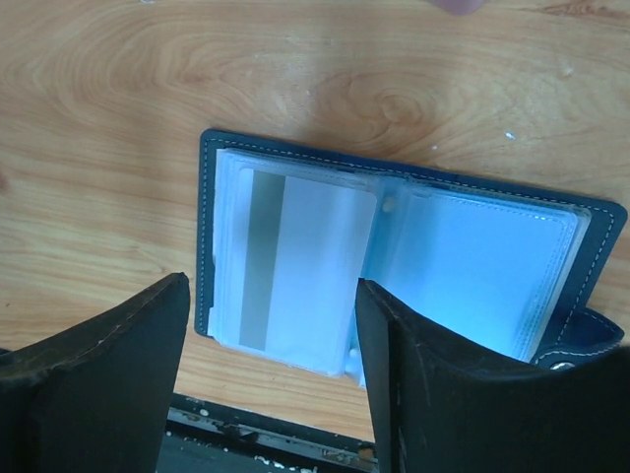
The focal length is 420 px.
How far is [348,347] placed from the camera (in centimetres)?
18.7

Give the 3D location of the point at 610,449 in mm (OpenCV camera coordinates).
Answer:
(26, 19, 38)

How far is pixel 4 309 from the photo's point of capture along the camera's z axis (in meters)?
0.240

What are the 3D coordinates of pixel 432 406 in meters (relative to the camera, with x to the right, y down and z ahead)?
(0.019, 0.028, 0.071)

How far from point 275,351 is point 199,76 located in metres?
0.124

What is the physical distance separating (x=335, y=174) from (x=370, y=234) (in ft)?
0.087

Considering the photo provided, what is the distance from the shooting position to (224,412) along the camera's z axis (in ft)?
0.837

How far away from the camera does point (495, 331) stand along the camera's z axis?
169mm

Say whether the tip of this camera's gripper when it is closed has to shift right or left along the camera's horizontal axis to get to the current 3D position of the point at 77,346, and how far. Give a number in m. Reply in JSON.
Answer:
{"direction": "left", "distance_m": 0.033}

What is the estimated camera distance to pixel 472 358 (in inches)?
3.01

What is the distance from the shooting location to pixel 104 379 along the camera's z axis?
0.081 m

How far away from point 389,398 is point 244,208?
0.097 metres

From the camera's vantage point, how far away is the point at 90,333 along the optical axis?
91 millimetres

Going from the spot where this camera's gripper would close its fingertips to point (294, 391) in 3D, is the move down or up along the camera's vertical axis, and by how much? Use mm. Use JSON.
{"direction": "down", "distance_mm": 63}

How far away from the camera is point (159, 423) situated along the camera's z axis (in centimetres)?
11.4

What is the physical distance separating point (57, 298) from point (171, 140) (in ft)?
0.405

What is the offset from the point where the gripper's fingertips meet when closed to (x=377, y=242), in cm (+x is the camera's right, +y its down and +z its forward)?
(4.0, -1.5, 1.7)

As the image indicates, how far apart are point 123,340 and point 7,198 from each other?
171mm

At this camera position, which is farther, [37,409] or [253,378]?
[253,378]

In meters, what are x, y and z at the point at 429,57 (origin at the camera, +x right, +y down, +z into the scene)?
(0.039, -0.061, 0.146)

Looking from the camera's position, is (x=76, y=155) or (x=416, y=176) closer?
(x=416, y=176)

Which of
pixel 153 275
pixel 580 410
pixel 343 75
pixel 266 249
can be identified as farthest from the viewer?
pixel 153 275

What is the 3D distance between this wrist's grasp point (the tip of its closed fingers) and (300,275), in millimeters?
30

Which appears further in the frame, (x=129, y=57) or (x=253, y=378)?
(x=253, y=378)

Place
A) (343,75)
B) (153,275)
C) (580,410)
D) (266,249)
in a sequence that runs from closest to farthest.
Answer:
(580,410) < (343,75) < (266,249) < (153,275)

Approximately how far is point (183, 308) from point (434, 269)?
0.094 metres

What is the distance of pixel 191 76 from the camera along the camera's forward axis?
0.538 feet
